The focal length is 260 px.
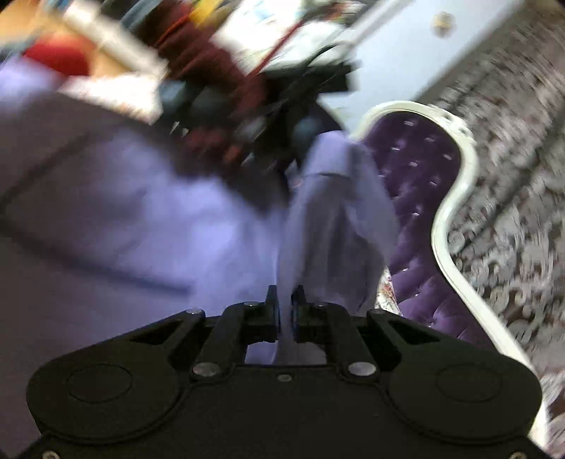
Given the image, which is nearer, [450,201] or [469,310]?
[469,310]

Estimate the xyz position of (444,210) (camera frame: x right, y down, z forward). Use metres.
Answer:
(0.463, -0.069, 0.674)

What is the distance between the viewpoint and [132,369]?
0.050 m

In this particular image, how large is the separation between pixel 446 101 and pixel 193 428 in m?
1.203

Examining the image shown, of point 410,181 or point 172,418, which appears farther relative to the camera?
point 410,181

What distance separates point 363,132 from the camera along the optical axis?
88.4cm

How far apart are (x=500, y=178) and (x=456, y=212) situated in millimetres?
174

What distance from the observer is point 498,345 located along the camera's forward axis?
1.134 feet

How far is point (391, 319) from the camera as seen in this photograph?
8.3cm

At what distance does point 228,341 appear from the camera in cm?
7.0

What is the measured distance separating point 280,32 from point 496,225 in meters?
1.315

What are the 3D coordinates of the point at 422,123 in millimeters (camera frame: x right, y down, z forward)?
(491, -397, 804)

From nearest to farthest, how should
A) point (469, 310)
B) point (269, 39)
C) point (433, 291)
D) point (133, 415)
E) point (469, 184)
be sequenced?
point (133, 415) < point (469, 310) < point (433, 291) < point (469, 184) < point (269, 39)

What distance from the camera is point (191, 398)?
4.6 centimetres

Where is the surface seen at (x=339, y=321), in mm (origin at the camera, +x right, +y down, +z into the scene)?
(18, 29, 84)

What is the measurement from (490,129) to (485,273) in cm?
55.1

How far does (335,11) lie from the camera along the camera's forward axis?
768 millimetres

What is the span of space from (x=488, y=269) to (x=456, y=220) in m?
0.201

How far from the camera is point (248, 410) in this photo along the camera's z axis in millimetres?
44

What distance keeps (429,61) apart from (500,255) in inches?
33.80

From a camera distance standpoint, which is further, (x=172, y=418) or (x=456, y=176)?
(x=456, y=176)

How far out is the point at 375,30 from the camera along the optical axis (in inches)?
30.94

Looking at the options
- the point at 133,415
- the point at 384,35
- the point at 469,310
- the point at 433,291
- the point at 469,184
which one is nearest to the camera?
the point at 133,415
